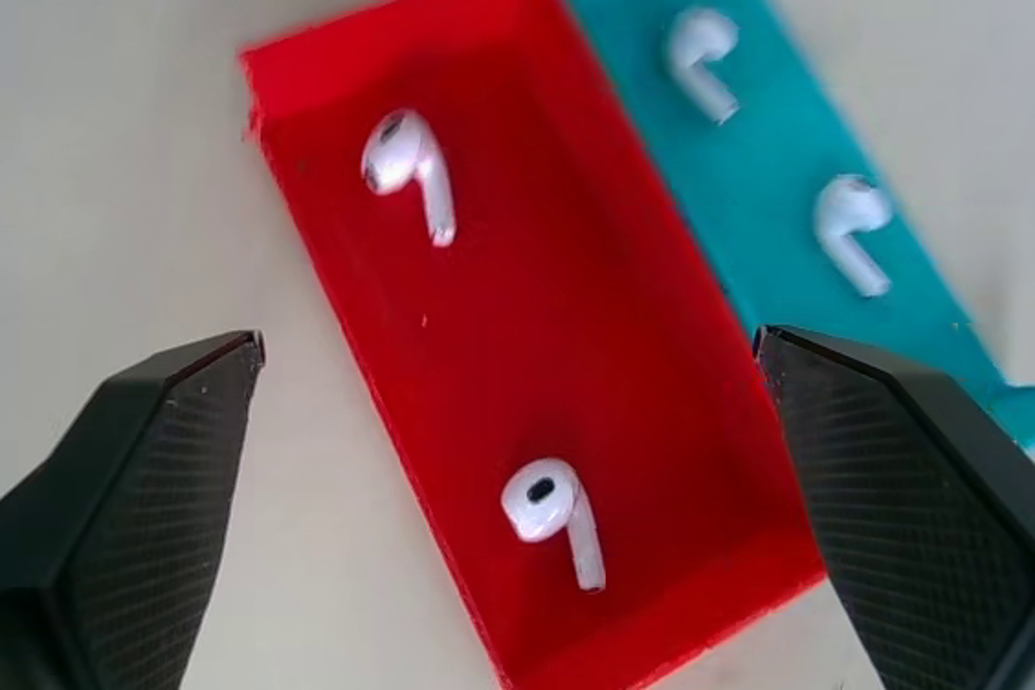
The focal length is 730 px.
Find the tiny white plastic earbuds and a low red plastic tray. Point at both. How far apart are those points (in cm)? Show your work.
Tiny white plastic earbuds: at (417, 169), depth: about 19.4 cm
Low red plastic tray: at (452, 331), depth: about 19.6 cm
Offset across the image: about 4.4 cm
Depth offset = 19.6 - 19.4 = 0.2 cm
Total distance = sqrt(offset across the image^2 + depth offset^2) = sqrt(4.4^2 + 0.2^2) = 4.4 cm
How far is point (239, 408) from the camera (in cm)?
9.6
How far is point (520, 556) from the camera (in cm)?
18.0
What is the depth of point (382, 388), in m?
0.187
